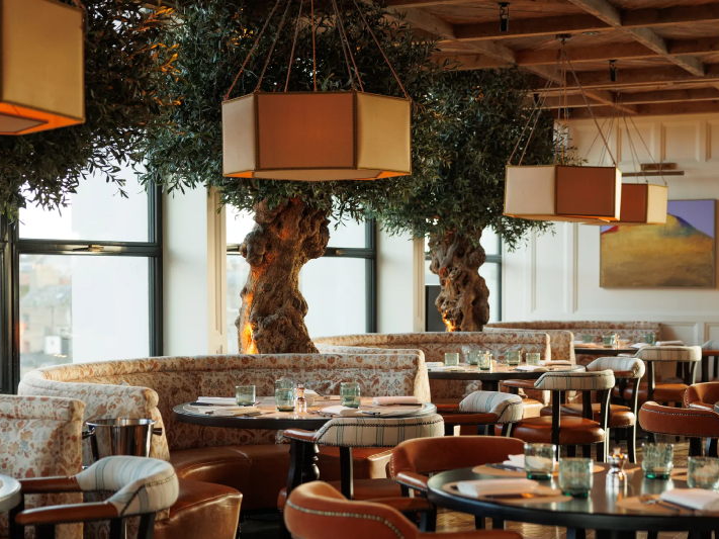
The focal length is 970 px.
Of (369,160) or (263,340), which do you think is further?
(263,340)

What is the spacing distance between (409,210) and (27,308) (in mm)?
3640

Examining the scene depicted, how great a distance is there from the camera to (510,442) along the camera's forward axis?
3.80m

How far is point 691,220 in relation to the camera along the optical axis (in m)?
11.5

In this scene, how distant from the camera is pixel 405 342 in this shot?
27.5 feet

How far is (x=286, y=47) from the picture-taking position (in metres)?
6.11

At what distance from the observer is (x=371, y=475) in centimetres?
571

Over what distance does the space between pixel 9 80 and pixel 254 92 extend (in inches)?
70.5

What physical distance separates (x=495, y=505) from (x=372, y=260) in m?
7.77

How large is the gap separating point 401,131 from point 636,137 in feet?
26.2

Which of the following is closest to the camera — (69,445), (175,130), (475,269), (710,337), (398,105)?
(69,445)

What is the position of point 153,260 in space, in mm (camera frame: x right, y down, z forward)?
(-1593, -70, 7506)

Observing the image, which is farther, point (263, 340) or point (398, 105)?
point (263, 340)

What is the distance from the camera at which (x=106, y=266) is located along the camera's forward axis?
7.22 m

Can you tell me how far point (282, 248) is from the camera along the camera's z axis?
681 centimetres

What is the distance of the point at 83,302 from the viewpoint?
279 inches

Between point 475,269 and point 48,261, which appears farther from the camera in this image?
point 475,269

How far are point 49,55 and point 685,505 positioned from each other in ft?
7.38

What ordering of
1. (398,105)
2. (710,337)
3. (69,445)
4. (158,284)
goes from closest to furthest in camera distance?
(69,445) → (398,105) → (158,284) → (710,337)

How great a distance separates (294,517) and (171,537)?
1.68 meters

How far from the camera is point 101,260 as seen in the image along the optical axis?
23.5 feet

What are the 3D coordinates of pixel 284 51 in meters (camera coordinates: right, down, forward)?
(-0.47, -1.37, 6.10)

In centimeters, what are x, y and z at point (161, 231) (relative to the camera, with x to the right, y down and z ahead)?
(-153, -30, 749)
